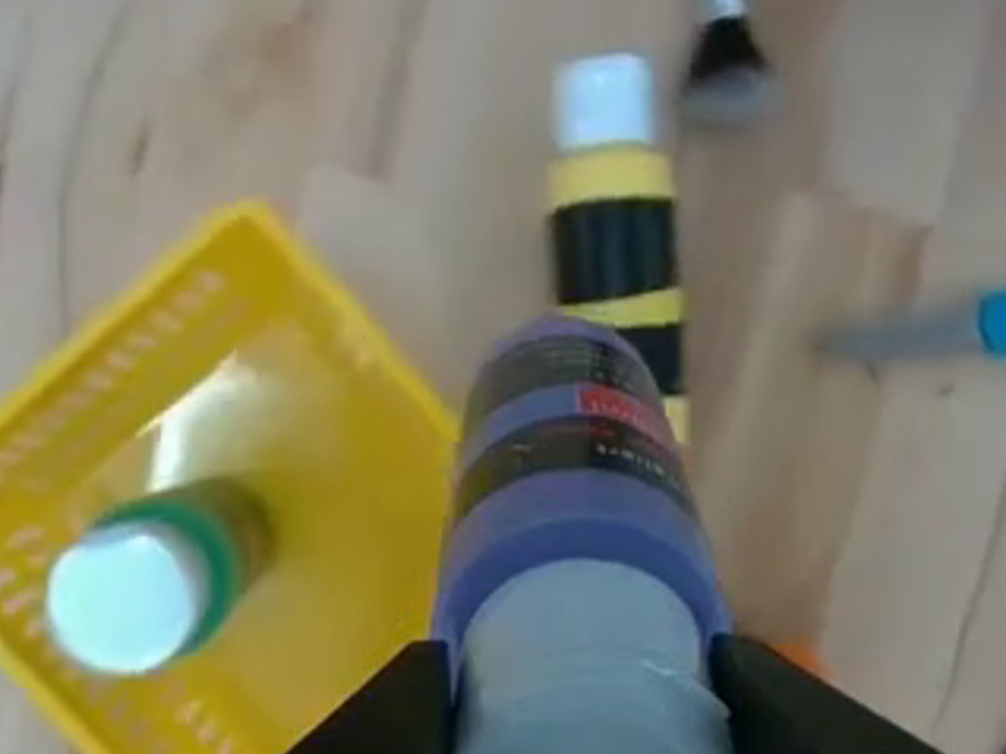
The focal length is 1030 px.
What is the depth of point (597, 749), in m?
0.088
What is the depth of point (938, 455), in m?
0.301
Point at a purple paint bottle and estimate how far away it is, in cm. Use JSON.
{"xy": [584, 610], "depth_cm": 9.6}
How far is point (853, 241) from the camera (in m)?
0.292
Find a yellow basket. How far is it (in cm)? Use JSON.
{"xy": [231, 377], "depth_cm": 28.0}
